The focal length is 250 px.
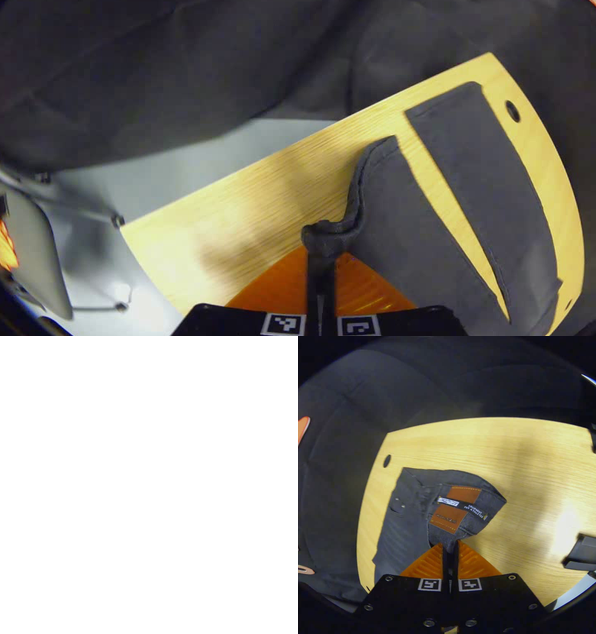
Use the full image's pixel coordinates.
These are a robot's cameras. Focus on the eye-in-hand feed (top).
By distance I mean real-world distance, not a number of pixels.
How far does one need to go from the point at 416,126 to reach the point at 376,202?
118 millimetres

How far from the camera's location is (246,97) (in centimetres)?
79.7

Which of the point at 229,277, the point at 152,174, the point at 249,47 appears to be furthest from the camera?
the point at 152,174

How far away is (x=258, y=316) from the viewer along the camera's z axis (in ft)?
0.239

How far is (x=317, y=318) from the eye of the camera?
0.246ft

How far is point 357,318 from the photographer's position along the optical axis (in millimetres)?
69

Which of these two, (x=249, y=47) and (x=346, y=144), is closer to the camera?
(x=346, y=144)

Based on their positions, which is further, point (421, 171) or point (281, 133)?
point (281, 133)

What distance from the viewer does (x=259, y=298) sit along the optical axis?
91mm

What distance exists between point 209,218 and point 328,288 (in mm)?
142

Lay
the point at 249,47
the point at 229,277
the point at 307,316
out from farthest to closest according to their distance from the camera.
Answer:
the point at 249,47 → the point at 229,277 → the point at 307,316

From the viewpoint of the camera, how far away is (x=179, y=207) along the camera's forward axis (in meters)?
0.201

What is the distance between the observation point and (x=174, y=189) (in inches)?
37.78

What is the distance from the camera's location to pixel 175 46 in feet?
1.434

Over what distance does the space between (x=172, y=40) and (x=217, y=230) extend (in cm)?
47.3

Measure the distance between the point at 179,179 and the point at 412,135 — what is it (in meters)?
0.963

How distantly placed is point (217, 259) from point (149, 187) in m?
0.938

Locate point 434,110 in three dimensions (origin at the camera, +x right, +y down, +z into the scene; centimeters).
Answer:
(17.7, -8.3, 27.4)

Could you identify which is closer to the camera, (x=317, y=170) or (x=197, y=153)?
(x=317, y=170)

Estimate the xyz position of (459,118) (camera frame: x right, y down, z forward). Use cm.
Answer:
(22.4, -7.4, 27.9)

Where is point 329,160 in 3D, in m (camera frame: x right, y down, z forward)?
(0.031, -0.008, 0.241)

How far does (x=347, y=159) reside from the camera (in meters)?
0.245

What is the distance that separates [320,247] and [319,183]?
10.4cm
